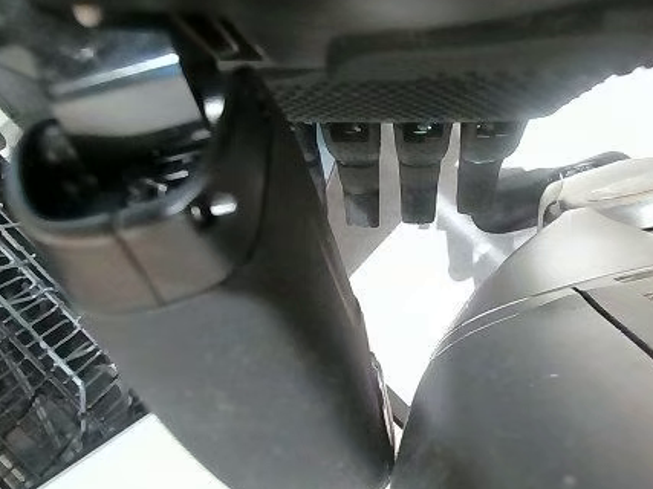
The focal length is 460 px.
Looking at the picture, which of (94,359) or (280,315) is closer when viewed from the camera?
(280,315)

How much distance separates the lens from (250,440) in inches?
2.80

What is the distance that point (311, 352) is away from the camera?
0.06m

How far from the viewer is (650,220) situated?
219mm

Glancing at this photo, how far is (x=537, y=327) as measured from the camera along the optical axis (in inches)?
3.00

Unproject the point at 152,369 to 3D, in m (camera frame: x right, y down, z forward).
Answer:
(-0.021, 0.016, 0.059)

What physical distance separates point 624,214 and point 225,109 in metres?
0.24

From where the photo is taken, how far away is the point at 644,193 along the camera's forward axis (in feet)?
0.74

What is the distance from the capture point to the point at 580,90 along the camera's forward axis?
0.06m

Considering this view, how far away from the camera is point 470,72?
0.06m

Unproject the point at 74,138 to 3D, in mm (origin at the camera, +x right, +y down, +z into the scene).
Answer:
(-24, -10, 50)

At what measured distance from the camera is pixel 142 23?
0.05m

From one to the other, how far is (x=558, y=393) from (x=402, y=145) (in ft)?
0.30

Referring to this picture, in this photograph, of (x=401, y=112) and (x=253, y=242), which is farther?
(x=401, y=112)

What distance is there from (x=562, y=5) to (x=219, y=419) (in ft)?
0.21

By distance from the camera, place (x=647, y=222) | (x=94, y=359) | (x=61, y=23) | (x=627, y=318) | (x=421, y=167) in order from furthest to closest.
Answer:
(x=94, y=359) → (x=647, y=222) → (x=421, y=167) → (x=627, y=318) → (x=61, y=23)

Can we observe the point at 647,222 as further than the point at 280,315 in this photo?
Yes

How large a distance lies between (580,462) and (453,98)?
0.05 m

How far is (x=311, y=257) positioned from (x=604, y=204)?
239 millimetres

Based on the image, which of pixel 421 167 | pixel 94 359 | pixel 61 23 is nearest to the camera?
pixel 61 23

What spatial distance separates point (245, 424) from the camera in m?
0.07

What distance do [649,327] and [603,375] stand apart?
0.57 inches

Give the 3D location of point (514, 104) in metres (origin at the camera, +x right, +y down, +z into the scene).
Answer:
(0.026, -0.019, 0.064)
